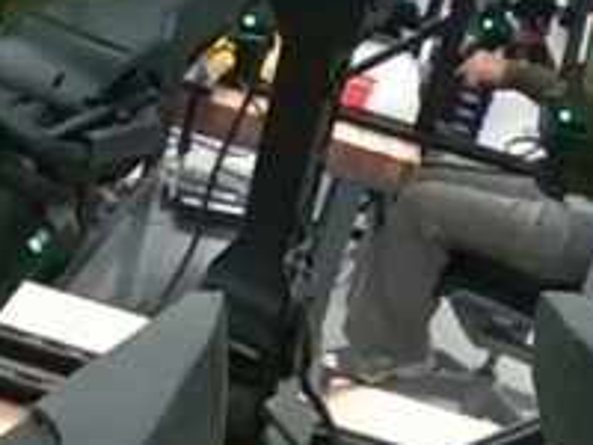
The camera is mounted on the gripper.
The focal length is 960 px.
[request] How far is the point at (458, 235) from where the picture was taken (cm)? Digits only.
[reply] 200
[request] How far is the point at (229, 108) from where the picture was taken (cm)? Digits only.
[reply] 173
[request] How far is the point at (363, 129) from where the picture was taken (cm)? Digits only.
[reply] 184
[request] How far is the point at (431, 410) from where the picture was taken (cm)? Digits only.
[reply] 85
[request] How far is the point at (87, 416) from where the picture was taken (cm)? Digits only.
[reply] 7
